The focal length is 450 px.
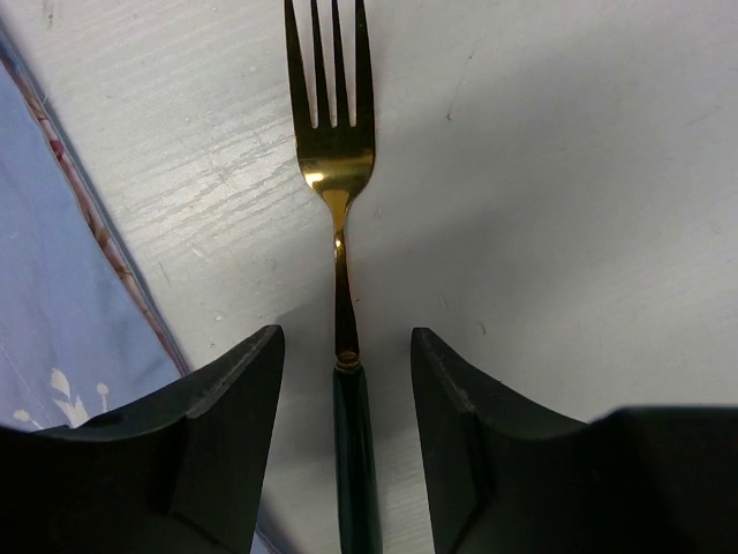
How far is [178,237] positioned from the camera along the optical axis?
0.460 feet

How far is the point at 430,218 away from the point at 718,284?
9.8 centimetres

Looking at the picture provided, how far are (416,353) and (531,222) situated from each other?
0.055m

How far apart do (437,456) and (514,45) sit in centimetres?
11.3

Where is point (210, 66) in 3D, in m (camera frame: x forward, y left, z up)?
(0.129, 0.044, 0.063)

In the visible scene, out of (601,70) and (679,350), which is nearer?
(601,70)

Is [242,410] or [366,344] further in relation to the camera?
[366,344]

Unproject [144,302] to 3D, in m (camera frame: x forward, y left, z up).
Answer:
(0.144, 0.071, -0.006)

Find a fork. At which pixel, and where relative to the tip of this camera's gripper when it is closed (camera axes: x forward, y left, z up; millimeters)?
(337, 161), offset (-15, 3, 53)

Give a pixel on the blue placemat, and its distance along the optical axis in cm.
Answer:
(59,287), 14.1 cm

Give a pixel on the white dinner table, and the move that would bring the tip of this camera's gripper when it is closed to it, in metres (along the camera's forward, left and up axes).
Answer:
[554,174], offset (-0.012, -0.063, 0.050)

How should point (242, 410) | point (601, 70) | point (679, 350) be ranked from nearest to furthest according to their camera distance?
point (242, 410)
point (601, 70)
point (679, 350)

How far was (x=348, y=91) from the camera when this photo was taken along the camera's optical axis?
13.1 centimetres

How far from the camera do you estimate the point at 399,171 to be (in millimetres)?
136

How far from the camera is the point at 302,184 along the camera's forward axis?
0.137 meters

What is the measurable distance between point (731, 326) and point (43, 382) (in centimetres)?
23.1

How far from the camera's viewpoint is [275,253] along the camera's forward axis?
0.466 feet

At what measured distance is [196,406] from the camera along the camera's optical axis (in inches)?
3.19

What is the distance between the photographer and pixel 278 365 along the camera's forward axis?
0.458 feet

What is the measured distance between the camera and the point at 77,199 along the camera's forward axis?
0.135 metres
